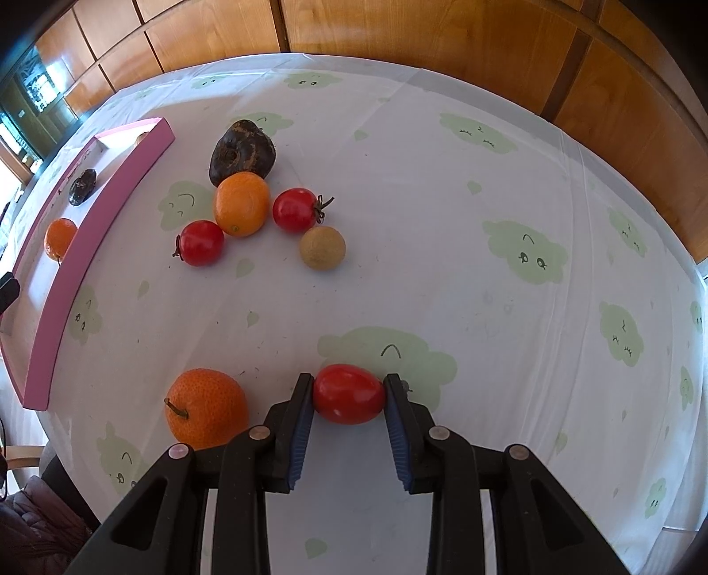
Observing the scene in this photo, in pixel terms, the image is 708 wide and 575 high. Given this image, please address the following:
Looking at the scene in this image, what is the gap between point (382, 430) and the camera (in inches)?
4.60

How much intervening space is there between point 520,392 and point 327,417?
10.1cm

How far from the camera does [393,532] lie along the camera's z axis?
0.324 feet

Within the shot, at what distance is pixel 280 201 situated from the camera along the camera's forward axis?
0.135 metres

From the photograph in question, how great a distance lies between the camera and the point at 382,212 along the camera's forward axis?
15.3cm

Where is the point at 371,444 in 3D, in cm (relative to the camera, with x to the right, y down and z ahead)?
(1.1, 6.3, 11.5)

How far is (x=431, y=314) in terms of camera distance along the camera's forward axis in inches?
5.25

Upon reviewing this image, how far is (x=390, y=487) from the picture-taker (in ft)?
0.353

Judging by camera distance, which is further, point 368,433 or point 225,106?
point 225,106

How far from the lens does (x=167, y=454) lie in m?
0.061

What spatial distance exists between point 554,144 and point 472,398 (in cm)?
26.3

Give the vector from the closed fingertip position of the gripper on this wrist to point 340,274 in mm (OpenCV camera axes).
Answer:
(-5, -54, 12)

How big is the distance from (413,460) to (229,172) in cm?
17.9

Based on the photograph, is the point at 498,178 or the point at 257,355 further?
the point at 498,178

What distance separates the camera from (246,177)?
134mm

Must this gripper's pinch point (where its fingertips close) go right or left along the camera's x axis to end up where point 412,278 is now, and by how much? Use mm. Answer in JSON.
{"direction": "right", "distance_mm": 32}

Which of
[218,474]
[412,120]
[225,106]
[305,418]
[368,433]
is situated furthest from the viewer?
[225,106]

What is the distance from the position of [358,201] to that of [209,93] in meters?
0.273

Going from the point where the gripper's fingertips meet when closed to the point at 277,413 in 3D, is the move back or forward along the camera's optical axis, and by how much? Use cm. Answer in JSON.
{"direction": "back", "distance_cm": 3.9}

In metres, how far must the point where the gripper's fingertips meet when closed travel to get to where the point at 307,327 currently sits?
0.034

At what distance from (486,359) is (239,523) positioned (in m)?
0.127

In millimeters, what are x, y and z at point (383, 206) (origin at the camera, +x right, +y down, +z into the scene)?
(21, -61, 154)

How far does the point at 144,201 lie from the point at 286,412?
0.693 ft

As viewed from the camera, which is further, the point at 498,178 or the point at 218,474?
the point at 498,178

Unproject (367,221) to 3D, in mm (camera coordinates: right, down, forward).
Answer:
(11, -50, 151)

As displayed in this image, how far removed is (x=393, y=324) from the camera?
13.2 centimetres

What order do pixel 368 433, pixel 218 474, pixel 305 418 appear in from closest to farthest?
pixel 218 474 → pixel 305 418 → pixel 368 433
